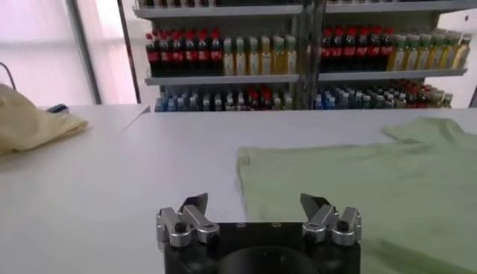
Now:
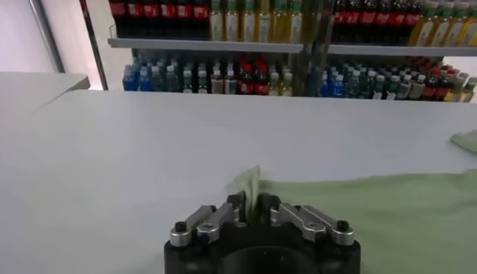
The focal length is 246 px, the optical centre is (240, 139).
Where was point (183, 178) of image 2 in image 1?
[220, 151]
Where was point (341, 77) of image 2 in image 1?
[333, 98]
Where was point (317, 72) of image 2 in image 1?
[312, 96]
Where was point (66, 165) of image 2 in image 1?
[159, 147]
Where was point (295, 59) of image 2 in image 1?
[295, 87]
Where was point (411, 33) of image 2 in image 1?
[388, 61]
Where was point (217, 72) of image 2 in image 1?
[230, 100]
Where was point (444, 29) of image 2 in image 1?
[414, 56]
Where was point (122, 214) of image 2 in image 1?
[194, 164]
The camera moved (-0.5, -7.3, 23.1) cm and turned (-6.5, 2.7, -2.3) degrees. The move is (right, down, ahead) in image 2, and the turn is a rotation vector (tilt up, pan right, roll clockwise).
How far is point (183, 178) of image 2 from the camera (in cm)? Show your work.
In image 1: (220, 151)
Lens distortion: small
Without the rotation = (220, 151) rotated by (6.5, -2.7, 2.3) degrees = (208, 122)
Shift in y = 122 - 178 = -56 px
Pixels from centre = 122 - 139 = -17 px
Depth = (focal length × move down - pixels from centre × move ahead) / shift = (246 × (-7.3) - (-17) × 23.1) / (-56) = (-1795.8 - (-392.7)) / (-56) = -1403.1 / (-56) = 25.1 cm
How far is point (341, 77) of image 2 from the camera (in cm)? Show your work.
In image 1: (333, 98)
Lens distortion: small
Without the rotation = (333, 98) rotated by (6.5, -2.7, 2.3) degrees = (324, 73)
Shift in x = 324 - 341 = -17 px
Pixels from centre = 324 - 240 = 84 px
Depth = (focal length × move right - pixels from centre × move ahead) / shift = (246 × (-0.5) - 84 × 23.1) / (-17) = (-123 - 1940.4) / (-17) = -2063.4 / (-17) = 121.4 cm
